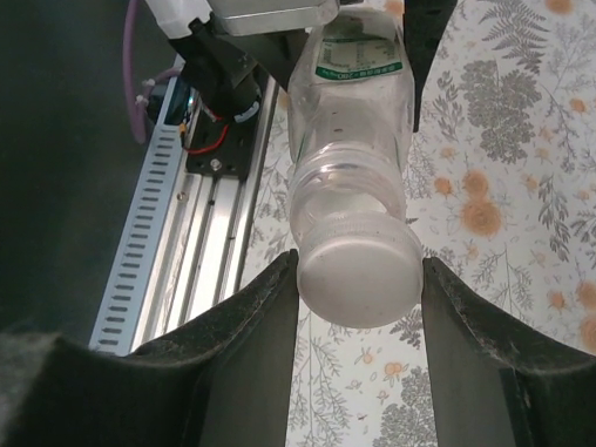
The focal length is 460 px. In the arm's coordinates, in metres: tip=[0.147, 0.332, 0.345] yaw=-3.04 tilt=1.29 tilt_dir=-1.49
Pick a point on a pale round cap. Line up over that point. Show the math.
Pale round cap: pixel (356, 270)
Going straight down, the gripper lands at: (361, 266)
Offset right in the image ≈ -0.002 m
Offset up in the image ≈ -0.005 m
Image right, in the arm's axes = (cos(yaw), sin(yaw)) = (cos(-3.04), sin(-3.04)) = (-0.995, -0.101)
Image up, in the arm's axes = (-sin(yaw), cos(yaw)) = (0.101, -0.995)
Move = offset right × image right + offset up × image up = -0.002 × (-0.995, -0.101) + (-0.005) × (0.101, -0.995) = (0.001, 0.005) m
New position = tip + move = (0.147, 0.332) + (0.001, 0.005) = (0.148, 0.337) m
Length of the move = √(0.001² + 0.005²) = 0.005 m
Lined up already (within 0.02 m)? 0.005 < 0.02, so yes
